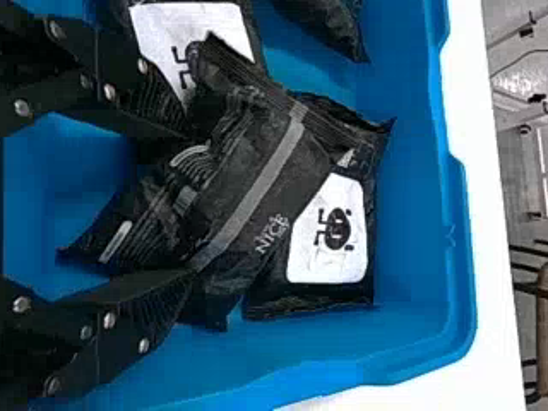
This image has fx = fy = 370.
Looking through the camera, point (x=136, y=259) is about 17.9 cm away.
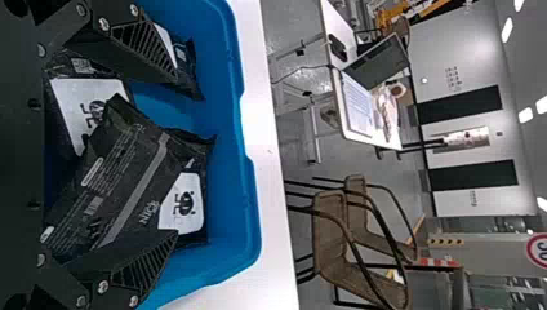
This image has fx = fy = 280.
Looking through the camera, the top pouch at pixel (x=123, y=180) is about 24.0 cm away.
